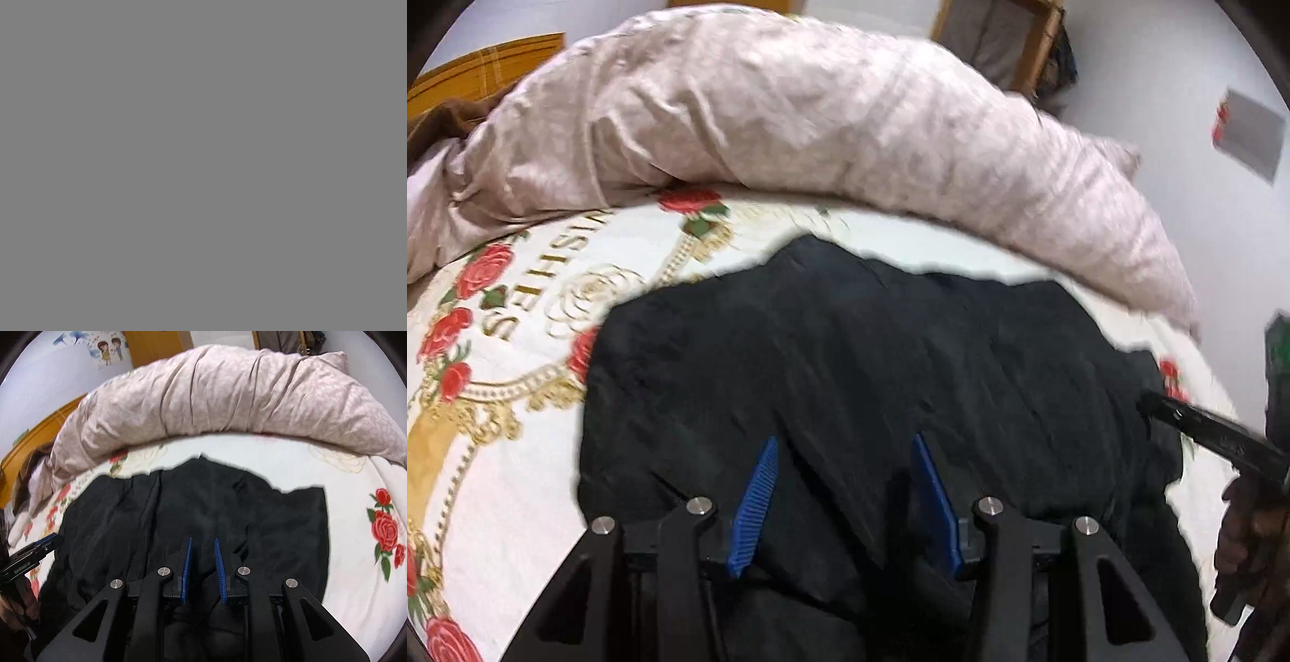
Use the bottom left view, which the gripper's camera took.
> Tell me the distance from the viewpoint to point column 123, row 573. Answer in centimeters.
12.8 cm.
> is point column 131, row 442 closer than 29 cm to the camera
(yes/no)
No.
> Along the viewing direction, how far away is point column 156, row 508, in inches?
Looks like 7.1 in.
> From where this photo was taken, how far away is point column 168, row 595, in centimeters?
It's roughly 6.2 cm from the lens.
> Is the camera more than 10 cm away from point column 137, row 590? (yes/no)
No.
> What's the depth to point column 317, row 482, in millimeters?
250 mm.
